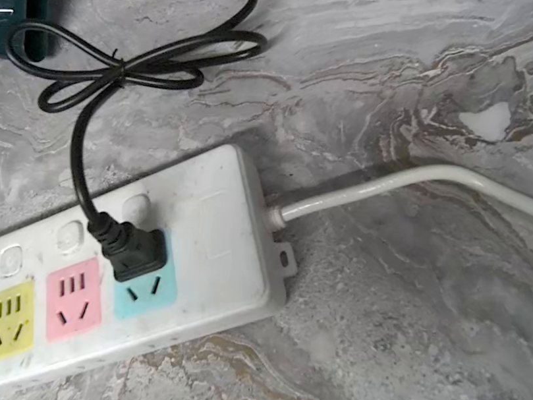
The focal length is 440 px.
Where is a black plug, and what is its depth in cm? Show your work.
Pixel: (132, 247)
Edges: (103, 255), (149, 230)
Size in pixels = sqrt((149 - 103)^2 + (255 - 230)^2) = 52 px
Physical size: about 2.3 cm
Distance from the camera = focal length * physical size / size in pixels = 440 * 2.3 / 52 = 19.5 cm
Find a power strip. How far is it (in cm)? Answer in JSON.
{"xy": [35, 315], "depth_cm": 23.1}
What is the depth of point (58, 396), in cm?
24.4
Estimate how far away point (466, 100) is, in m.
0.217
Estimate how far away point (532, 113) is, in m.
0.204
